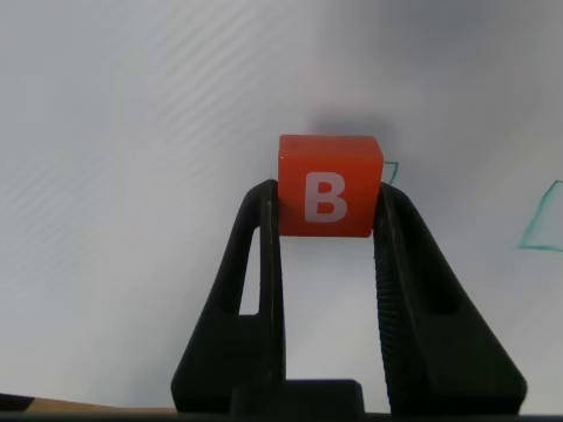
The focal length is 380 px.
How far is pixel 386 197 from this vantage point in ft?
0.373

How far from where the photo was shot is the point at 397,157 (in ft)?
0.538

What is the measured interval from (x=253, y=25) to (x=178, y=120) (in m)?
0.050

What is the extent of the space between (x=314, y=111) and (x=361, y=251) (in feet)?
0.257

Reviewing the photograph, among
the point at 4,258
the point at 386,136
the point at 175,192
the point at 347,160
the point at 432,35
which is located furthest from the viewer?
the point at 4,258

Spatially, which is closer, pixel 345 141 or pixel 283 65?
pixel 345 141

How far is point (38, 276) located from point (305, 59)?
0.195 meters

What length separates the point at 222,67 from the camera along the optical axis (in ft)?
0.486

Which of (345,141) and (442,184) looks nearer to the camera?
(345,141)

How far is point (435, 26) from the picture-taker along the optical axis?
0.134 metres

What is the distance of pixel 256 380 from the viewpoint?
6.8cm

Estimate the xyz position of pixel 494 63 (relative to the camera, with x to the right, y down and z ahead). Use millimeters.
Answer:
(80, -55, 139)

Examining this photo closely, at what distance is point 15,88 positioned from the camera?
0.523 ft

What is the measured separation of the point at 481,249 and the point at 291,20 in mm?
141

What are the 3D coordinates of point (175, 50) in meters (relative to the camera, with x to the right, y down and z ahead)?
(-0.041, -0.062, 0.146)

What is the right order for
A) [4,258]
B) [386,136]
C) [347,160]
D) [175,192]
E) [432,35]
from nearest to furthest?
[347,160] < [432,35] < [386,136] < [175,192] < [4,258]

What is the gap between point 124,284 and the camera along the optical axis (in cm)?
22.1

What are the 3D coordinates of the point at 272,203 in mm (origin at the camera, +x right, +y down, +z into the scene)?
(-3, -2, 117)

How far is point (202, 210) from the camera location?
0.187m

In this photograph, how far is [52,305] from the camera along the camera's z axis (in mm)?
236

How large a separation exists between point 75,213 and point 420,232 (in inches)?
6.71

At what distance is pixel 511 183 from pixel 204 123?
0.454ft
